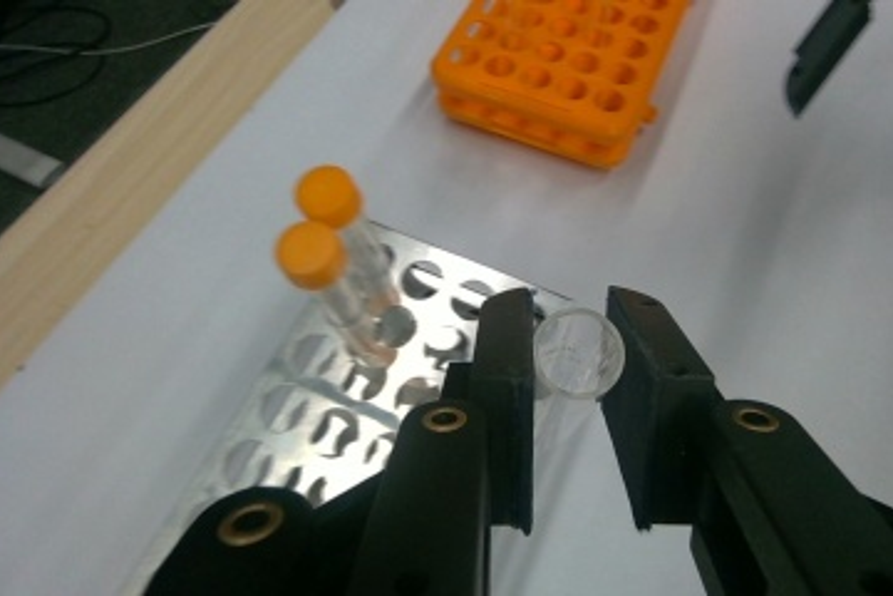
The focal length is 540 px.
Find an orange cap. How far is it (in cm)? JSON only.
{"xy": [326, 189], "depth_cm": 18.2}
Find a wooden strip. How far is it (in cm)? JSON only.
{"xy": [90, 217], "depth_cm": 34.9}
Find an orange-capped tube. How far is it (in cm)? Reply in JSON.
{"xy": [311, 254], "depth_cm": 17.3}
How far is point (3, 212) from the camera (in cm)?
110.3
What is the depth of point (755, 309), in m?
0.30
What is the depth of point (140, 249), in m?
0.32
